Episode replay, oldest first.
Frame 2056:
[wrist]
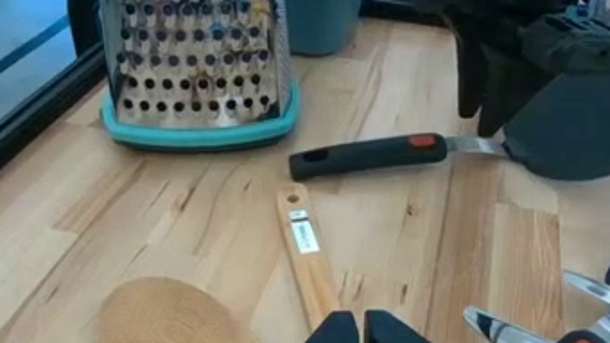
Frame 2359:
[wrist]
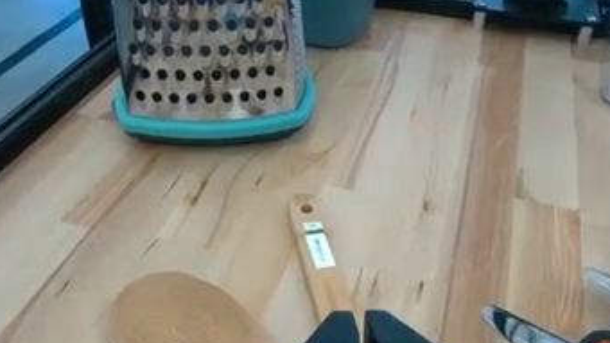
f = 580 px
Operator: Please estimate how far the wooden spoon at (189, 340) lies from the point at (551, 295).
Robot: Best guess: 8.3 inches.
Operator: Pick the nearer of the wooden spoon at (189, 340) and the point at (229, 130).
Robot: It looks like the wooden spoon at (189, 340) is nearer.
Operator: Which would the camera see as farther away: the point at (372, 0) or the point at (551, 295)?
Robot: That would be the point at (372, 0).
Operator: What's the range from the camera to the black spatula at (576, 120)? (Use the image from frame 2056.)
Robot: It's roughly 18.0 inches from the lens.
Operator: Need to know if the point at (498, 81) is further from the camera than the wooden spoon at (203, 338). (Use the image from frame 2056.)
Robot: yes
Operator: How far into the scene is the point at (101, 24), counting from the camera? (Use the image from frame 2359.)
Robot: Depth: 25.0 inches.
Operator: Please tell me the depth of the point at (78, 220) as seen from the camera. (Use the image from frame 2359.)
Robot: Around 15.1 inches.
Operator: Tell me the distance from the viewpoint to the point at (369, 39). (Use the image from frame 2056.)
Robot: It's 24.8 inches away.
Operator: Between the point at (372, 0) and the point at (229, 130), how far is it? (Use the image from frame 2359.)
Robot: I get 9.5 inches.
